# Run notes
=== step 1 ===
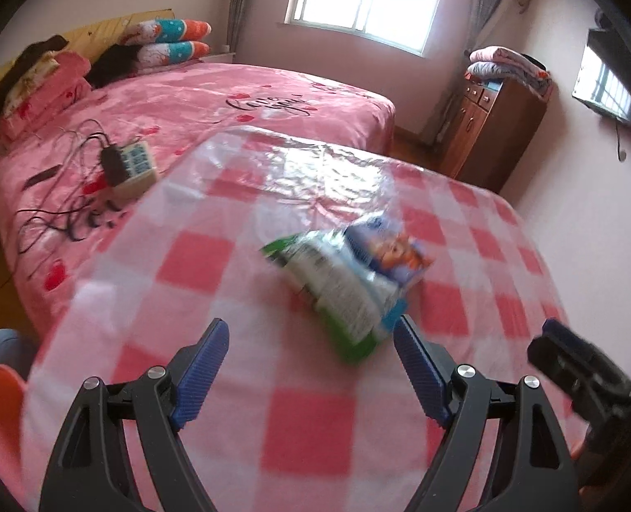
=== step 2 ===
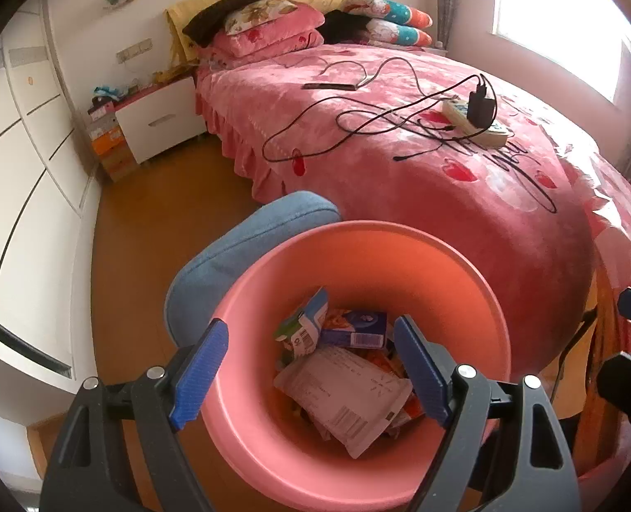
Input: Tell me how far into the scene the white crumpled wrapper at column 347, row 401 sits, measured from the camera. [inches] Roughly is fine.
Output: 9 in
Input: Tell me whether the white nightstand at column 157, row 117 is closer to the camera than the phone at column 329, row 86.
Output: no
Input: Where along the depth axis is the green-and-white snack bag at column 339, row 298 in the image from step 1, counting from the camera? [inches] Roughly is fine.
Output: 7 in
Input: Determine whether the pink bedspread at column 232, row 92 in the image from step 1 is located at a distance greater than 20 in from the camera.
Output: yes
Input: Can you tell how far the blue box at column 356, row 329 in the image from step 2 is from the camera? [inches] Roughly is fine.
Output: 10 in
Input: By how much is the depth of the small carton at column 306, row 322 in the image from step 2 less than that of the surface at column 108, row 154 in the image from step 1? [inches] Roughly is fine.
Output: 2 in
